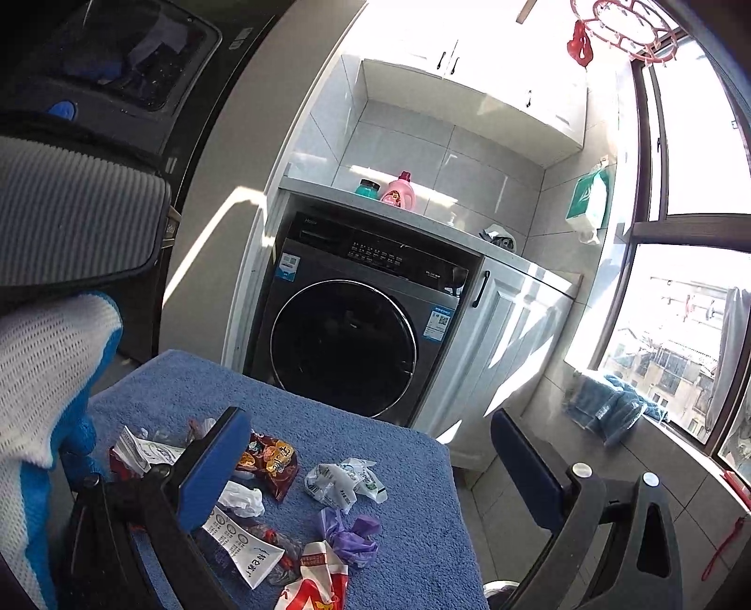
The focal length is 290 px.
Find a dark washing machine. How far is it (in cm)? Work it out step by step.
Position in the image: (356, 324)
Edge pixels: (268, 292), (441, 347)
Span in the image = sqrt((441 - 268)**2 + (347 - 292)**2) = 182 px
Actual span ~ 59.3 cm
Distance from the camera = focal length * actual span / span in the image = 290 * 59.3 / 182 = 94.5 cm
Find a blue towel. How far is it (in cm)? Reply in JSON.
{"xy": [606, 405], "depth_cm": 54.8}
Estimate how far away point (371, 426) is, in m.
0.527
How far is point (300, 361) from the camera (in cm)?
93.6
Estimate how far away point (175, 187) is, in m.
0.819
